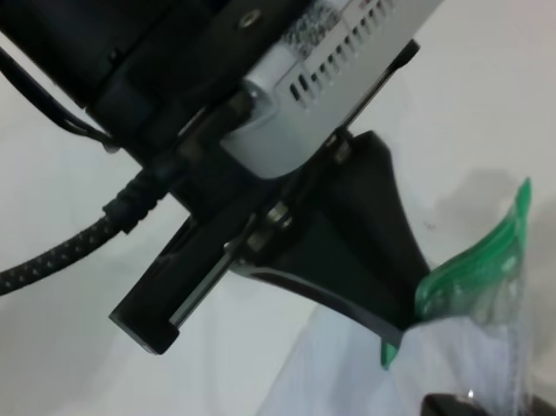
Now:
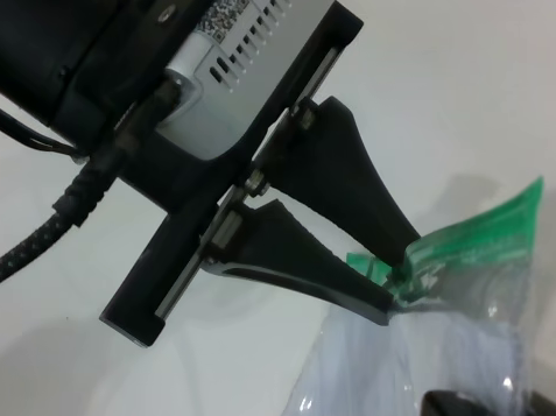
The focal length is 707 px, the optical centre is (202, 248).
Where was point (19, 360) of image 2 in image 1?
[42, 299]
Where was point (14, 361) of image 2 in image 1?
[37, 299]
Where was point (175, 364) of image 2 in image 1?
[211, 313]
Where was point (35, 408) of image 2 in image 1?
[58, 349]
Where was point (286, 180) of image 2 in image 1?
moved
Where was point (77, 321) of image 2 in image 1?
[106, 261]
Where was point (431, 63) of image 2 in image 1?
out of view
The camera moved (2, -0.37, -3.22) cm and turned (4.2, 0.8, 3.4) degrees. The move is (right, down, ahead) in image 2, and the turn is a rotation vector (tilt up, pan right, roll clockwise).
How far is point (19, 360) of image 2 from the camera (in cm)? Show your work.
Match in image 1: (42, 299)
Lens distortion: small
Corrected for the turn = (42, 299) rotated by (-4.2, -0.8, -3.4) degrees = (35, 362)
Shift in x = 35 − 19 = 16 px
Pixels from centre = 35 − 202 = -167 px
Depth = (focal length × move right − pixels from centre × move ahead) ÷ shift = (707 × 2 − (-167) × (-3.22)) ÷ 16 = (1414 − 537.74) ÷ 16 = 876.26 ÷ 16 = 54.8 cm
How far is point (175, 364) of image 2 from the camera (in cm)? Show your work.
Match in image 1: (211, 313)
Lens distortion: small
Corrected for the turn = (211, 313) rotated by (-4.2, -0.8, -3.4) degrees = (207, 365)
Shift in x = 207 − 175 = 32 px
Pixels from centre = 207 − 202 = 5 px
Depth = (focal length × move right − pixels from centre × move ahead) ÷ shift = (707 × 2 − 5 × (-3.22)) ÷ 32 = (1414 − (-16.1)) ÷ 32 = 1430.1 ÷ 32 = 44.7 cm
